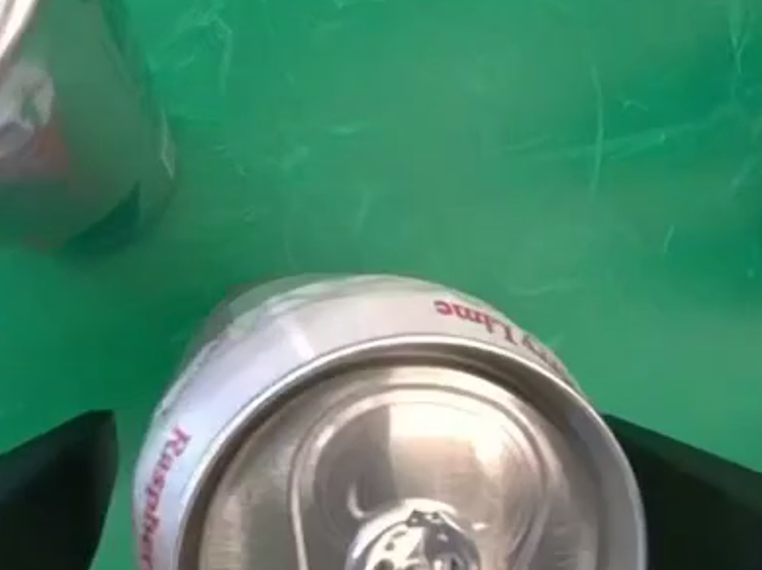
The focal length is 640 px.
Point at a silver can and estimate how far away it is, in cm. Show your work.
Location: (386, 500)
Edge pixels: (136, 474), (633, 474)
Size in the image = 633 − 136 = 497 px
Physical size ≈ 6.6 cm
Depth = focal length × physical size / size in the image = 640 × 6.6 / 497 = 8.5 cm
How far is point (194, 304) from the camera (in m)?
0.179
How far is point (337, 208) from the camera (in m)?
0.180
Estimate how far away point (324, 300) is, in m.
0.083
